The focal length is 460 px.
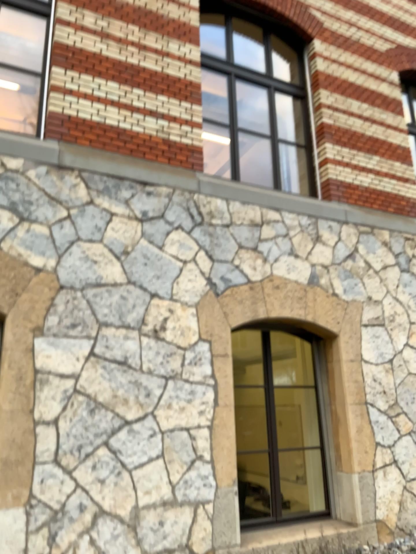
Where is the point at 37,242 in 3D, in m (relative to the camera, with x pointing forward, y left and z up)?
(3.78, 1.39, 0.23)

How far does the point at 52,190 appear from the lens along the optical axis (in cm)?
394

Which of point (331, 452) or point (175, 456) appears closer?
point (175, 456)

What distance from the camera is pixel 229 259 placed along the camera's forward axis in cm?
459

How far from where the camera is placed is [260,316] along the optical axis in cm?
456

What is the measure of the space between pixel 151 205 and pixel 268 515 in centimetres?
325

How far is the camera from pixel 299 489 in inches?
188

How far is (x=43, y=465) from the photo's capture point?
337cm

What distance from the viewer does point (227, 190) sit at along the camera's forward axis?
4.82 metres

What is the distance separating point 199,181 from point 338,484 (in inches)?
133

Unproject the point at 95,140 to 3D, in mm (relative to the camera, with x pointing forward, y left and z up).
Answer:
(4375, 1055, 1233)

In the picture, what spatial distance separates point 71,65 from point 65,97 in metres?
0.36

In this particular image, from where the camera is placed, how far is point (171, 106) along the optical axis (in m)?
4.89

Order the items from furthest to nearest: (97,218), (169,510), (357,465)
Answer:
(357,465)
(97,218)
(169,510)

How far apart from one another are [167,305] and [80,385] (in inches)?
39.9

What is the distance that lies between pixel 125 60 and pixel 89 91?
578mm

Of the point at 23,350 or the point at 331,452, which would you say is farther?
the point at 331,452

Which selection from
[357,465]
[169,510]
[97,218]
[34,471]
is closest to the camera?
[34,471]

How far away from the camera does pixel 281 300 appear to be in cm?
473

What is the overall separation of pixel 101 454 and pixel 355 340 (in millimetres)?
2843

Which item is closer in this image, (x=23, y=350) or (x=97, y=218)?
(x=23, y=350)

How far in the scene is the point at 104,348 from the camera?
12.4 ft

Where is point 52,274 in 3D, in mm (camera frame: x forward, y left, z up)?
(3760, 1259, -30)
